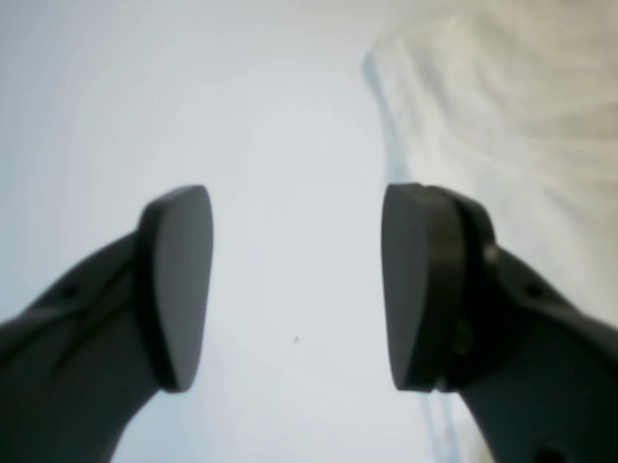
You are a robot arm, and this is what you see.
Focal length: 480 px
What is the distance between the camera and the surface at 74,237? Approximately 33.4 cm.
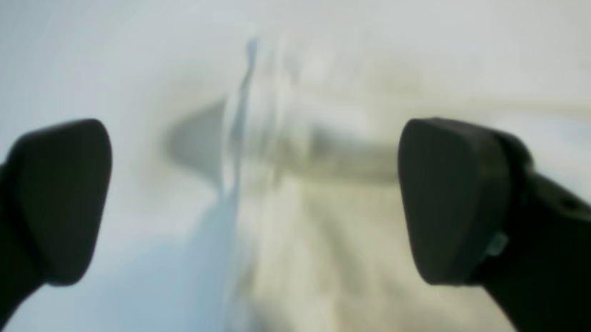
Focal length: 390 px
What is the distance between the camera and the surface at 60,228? Approximately 7.5 cm.
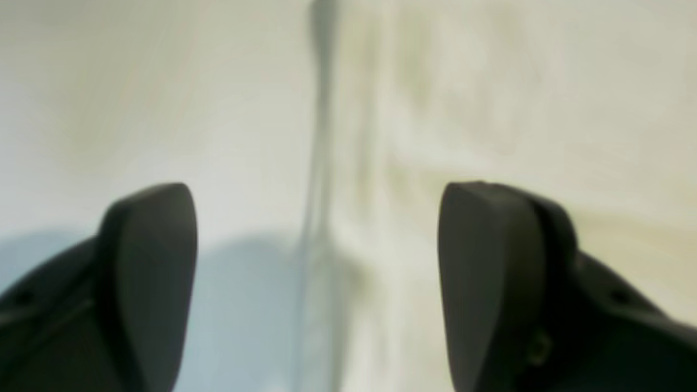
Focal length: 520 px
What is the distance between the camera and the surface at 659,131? Approximately 17.9 cm.
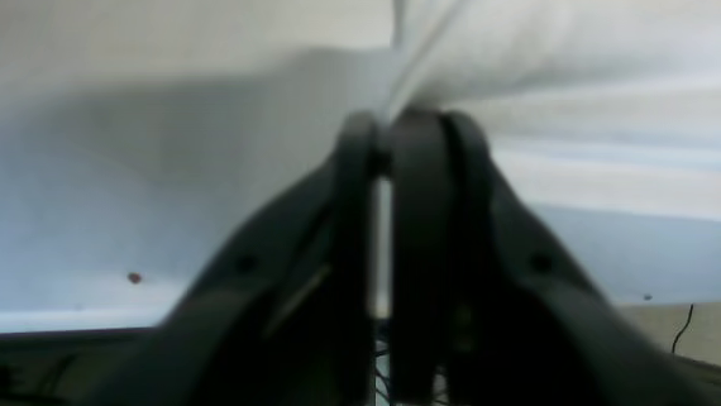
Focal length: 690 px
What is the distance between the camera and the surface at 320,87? Approximately 16.6 cm.
